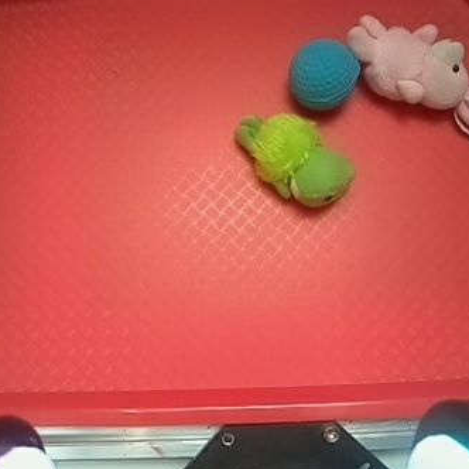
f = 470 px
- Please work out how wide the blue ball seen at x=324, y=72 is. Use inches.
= 1.6
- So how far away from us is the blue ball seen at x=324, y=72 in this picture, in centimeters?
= 27.0
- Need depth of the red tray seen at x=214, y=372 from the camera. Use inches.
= 11.2
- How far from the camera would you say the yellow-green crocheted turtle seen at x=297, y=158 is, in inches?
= 10.6
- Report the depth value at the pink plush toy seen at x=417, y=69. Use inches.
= 10.7
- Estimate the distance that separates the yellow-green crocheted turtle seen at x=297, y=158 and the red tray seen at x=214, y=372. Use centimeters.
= 13.6
